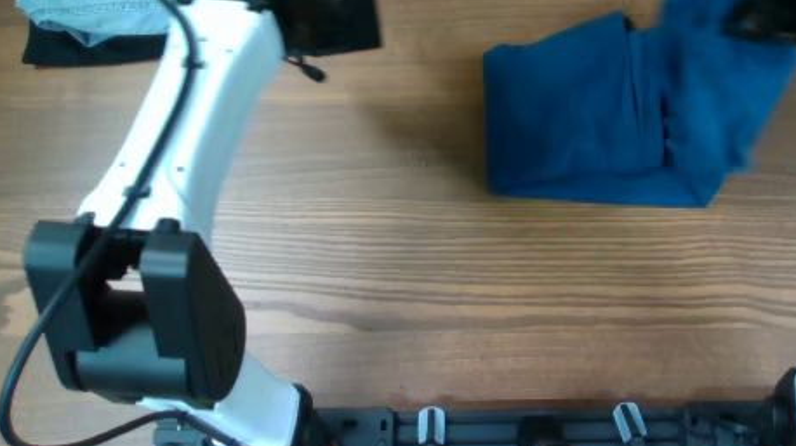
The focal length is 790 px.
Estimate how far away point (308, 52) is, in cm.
73.5
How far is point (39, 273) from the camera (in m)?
0.423
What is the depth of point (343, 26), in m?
0.736
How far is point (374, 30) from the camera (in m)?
0.758
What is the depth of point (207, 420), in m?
0.552
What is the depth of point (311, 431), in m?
0.701
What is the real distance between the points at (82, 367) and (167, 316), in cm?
7.2
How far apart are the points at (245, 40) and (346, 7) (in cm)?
22.6
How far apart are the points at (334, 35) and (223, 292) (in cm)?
33.3
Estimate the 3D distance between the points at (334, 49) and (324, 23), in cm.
4.0
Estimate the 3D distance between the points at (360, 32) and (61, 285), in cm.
39.2
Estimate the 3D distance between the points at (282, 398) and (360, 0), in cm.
36.7
